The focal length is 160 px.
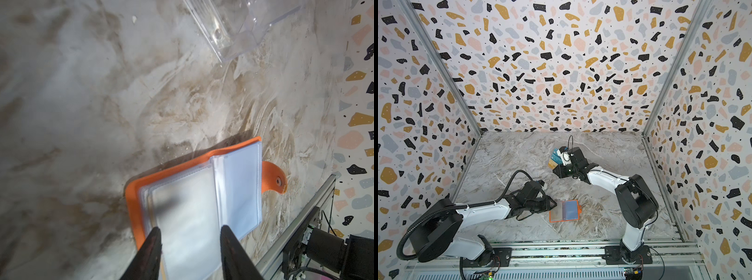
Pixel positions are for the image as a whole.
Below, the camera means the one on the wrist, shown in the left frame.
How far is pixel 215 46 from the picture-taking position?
134mm

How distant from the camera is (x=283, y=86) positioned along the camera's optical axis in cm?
21.8

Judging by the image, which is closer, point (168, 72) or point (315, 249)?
point (168, 72)

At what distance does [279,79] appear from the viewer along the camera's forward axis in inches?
8.29

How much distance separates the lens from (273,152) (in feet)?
0.72

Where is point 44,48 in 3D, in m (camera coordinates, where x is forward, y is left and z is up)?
(0.073, 0.063, 0.038)

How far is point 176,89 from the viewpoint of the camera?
0.379 ft

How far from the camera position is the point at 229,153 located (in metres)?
0.14

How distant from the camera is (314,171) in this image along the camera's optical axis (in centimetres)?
36.2

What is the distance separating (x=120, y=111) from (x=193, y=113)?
55 mm

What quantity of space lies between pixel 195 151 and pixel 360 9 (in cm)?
67.2

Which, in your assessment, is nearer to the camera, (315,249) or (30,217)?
(30,217)

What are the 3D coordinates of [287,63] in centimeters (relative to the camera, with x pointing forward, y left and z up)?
(21.9, -13.9, 9.8)

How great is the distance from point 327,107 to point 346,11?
21.5 centimetres

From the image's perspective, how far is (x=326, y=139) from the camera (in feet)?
1.31

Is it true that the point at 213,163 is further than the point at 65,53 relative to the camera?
Yes

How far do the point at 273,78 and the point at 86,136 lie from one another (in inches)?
8.30

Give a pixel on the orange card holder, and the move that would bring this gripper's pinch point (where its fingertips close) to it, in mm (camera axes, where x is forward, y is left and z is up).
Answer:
(132,194), offset (6, 36, 23)
